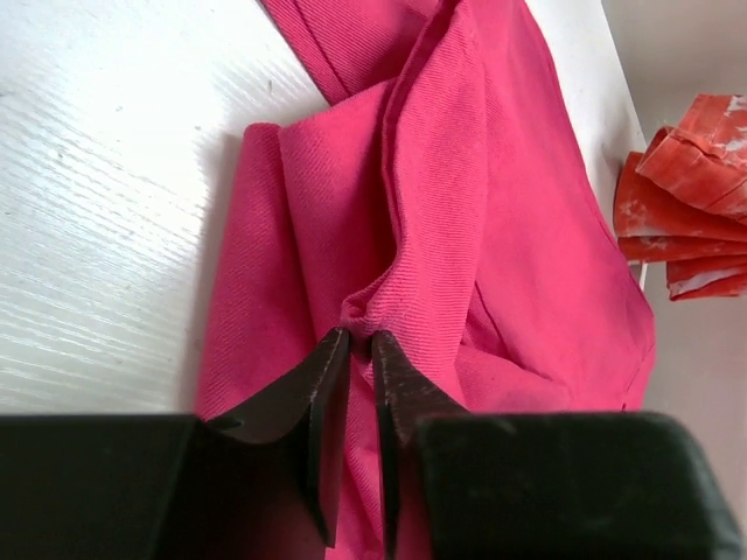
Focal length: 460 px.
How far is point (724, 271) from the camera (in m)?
0.529
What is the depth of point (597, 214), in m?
0.501
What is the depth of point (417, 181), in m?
0.183
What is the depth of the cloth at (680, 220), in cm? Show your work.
Actual span ≈ 21.2 cm
Edge pixels: (680, 124), (680, 299)
Span in the image = 299 - 124 = 175 px
Depth = focal length × actual span / span in the image = 460 × 21.2 / 175 = 55.7 cm
